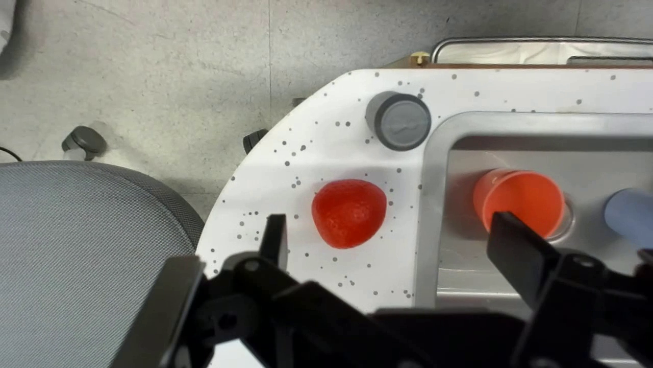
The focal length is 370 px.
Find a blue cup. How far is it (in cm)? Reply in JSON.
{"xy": [629, 214], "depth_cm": 28.7}
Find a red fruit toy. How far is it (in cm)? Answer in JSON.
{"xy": [350, 213], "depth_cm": 21.0}
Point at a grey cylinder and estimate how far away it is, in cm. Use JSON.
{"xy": [405, 122], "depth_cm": 17.8}
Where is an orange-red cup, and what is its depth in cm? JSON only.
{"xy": [525, 204], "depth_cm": 29.0}
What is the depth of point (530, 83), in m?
0.225
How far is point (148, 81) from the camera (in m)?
0.773
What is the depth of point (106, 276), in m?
0.359
